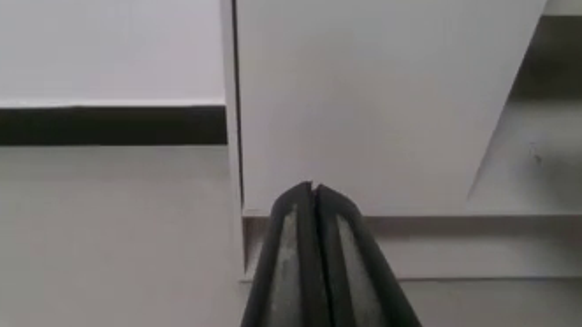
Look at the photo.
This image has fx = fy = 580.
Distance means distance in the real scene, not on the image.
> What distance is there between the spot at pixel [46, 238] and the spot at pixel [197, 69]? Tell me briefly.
12.9 inches
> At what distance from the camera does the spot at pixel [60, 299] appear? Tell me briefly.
That's 28.6 inches.
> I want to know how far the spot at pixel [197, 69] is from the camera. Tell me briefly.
Roughly 33.5 inches.
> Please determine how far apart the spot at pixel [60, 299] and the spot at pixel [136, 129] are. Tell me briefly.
roughly 11.6 inches
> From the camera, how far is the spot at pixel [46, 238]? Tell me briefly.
Maybe 31.1 inches.
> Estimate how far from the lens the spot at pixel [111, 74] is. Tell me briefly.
33.3 inches or so.
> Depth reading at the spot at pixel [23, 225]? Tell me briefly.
Roughly 31.5 inches from the viewpoint.
